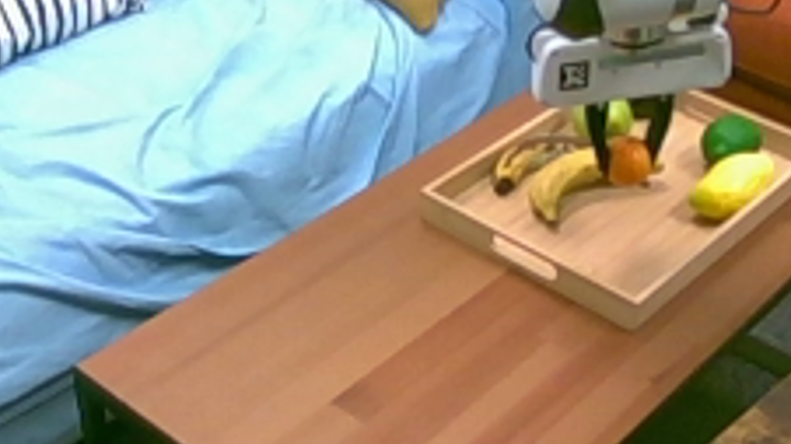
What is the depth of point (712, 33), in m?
1.36
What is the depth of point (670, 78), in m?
1.39
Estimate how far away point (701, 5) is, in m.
1.23
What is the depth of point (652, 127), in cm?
143.2
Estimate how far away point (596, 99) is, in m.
1.40
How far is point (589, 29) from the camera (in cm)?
120.3
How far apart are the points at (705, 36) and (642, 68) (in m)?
0.07
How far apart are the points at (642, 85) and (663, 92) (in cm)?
3.0
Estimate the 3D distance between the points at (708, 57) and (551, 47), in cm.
16.4
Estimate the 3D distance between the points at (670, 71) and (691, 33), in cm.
4.9
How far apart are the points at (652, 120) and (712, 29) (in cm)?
11.7
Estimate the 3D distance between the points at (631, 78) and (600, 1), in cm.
21.8
